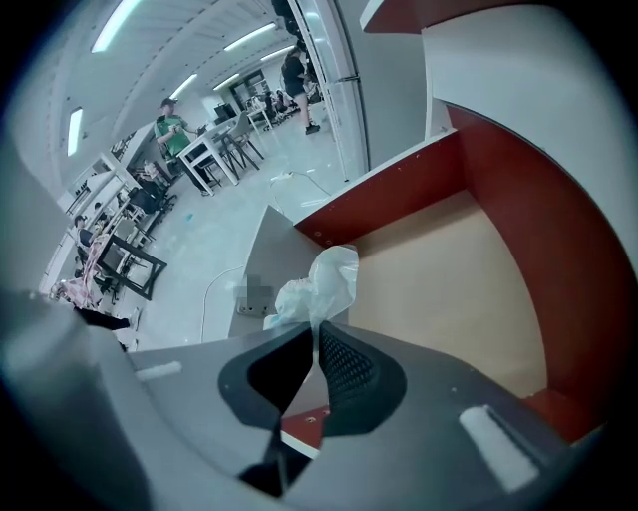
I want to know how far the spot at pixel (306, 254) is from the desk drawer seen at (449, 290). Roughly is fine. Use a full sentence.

The distance separating the spot at pixel (306, 254) and the desk drawer seen at (449, 290) is roughly 21 cm.

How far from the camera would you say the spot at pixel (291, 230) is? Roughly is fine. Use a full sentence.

Seen from the camera, the spot at pixel (291, 230) lies at a depth of 25 cm.

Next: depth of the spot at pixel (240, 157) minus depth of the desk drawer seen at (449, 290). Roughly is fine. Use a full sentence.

Relative to the camera, the spot at pixel (240, 157) is deeper than the desk drawer seen at (449, 290) by 199 cm.

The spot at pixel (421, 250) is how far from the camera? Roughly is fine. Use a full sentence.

The picture puts the spot at pixel (421, 250) at a depth of 18 cm.

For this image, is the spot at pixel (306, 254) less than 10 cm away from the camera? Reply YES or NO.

NO.

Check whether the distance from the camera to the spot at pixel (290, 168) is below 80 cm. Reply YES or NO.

NO.

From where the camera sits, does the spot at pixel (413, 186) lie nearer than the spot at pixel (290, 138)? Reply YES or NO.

YES.

